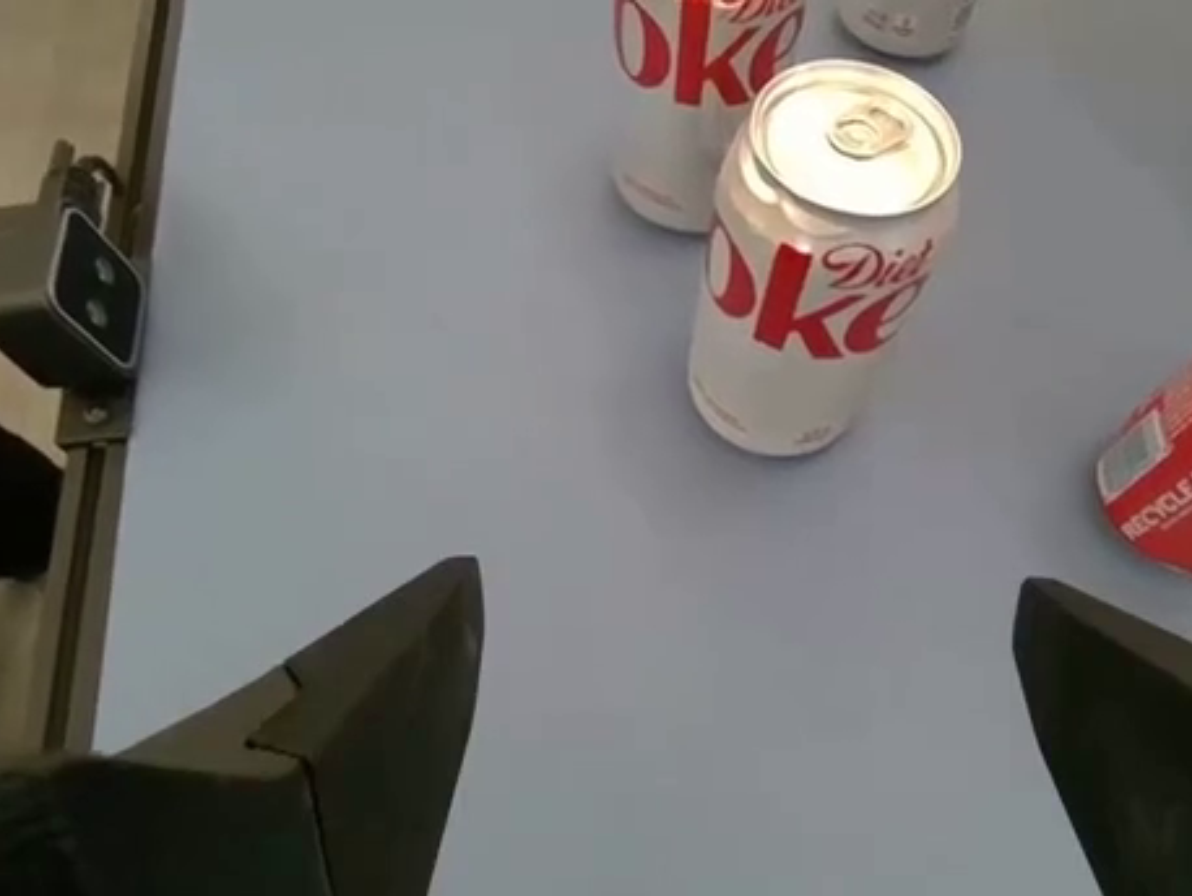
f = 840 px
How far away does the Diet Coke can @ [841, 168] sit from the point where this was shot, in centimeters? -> About 20.8cm from the camera.
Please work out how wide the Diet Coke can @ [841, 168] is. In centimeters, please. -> 5.8cm
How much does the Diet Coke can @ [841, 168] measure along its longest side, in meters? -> I'd guess 0.124m.
